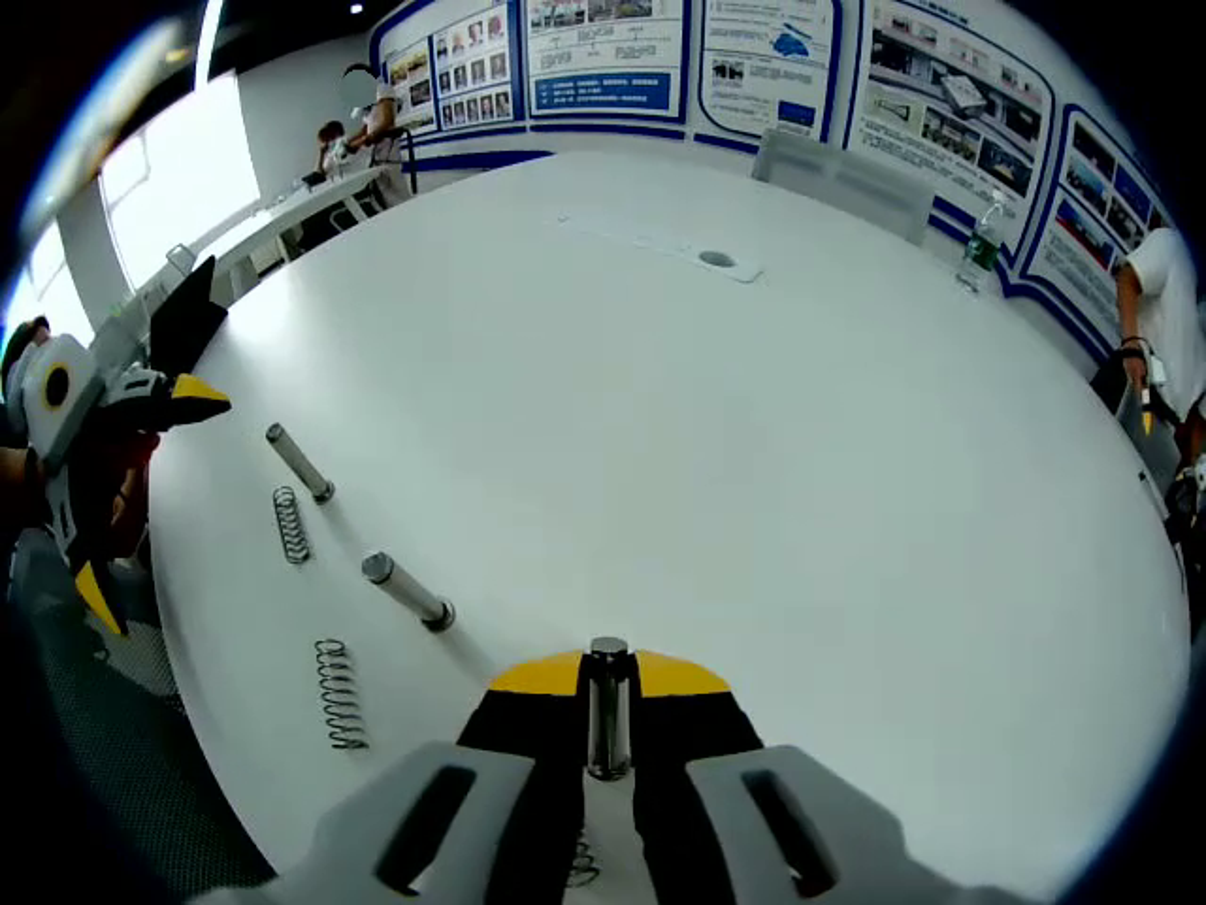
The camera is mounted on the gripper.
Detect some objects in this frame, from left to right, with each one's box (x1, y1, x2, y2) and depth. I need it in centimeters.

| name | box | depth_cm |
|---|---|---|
| metal coil spring | [273, 485, 311, 564] | 17.1 |
| metal coil spring | [315, 639, 369, 750] | 12.4 |
| gray chair | [752, 128, 935, 245] | 54.9 |

